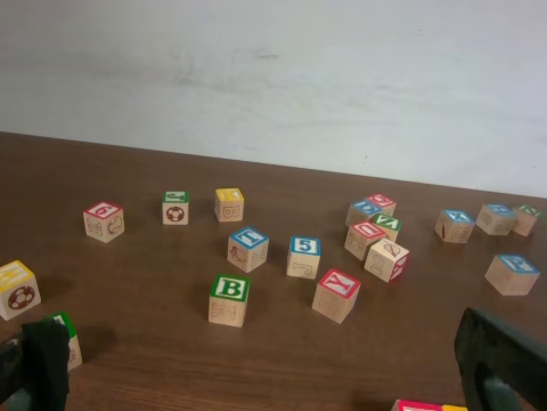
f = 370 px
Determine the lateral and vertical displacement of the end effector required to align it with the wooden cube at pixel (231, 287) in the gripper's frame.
Left: 16 mm and down: 128 mm
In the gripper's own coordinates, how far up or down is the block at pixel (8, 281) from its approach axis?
Down: 112 mm
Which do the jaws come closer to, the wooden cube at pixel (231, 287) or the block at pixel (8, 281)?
The wooden cube
